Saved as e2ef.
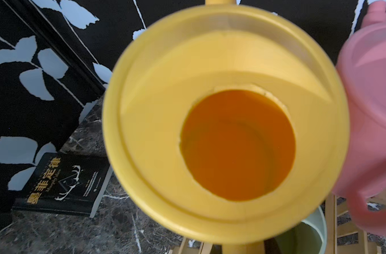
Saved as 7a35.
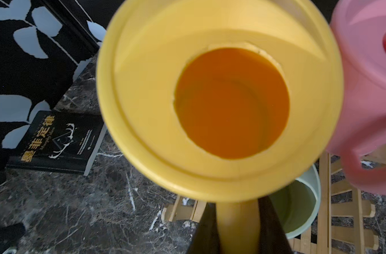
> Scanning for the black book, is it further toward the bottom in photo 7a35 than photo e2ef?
No
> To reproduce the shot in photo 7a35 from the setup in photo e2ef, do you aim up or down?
Down
